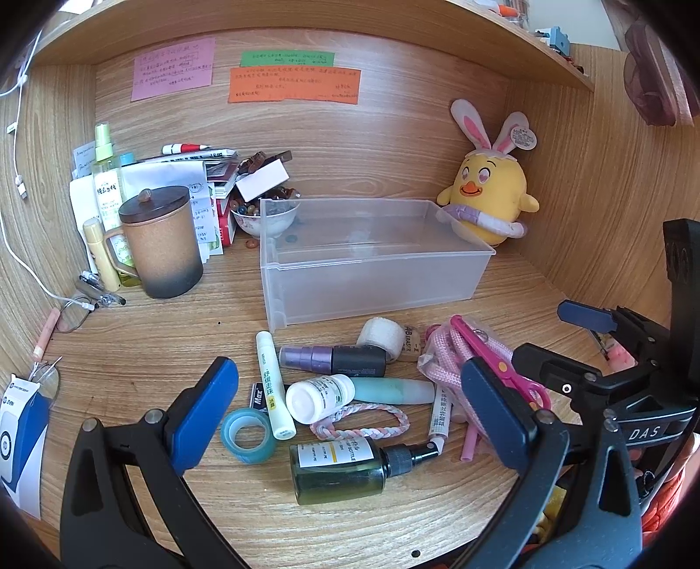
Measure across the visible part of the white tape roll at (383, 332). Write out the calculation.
Real span ≈ 3.7 cm
Opposite edges: (363, 327), (402, 346)
Span in pixels = √((402 - 363)² + (346 - 327)²) = 43 px
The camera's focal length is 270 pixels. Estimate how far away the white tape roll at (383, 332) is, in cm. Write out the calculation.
Distance = focal length × real span / span in pixels = 270 × 3.7 / 43 = 23.2 cm
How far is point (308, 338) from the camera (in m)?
0.252
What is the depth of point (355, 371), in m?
0.208
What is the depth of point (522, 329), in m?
0.284
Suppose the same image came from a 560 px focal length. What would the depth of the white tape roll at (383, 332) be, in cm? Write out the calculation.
Distance = focal length × real span / span in pixels = 560 × 3.7 / 43 = 48.2 cm
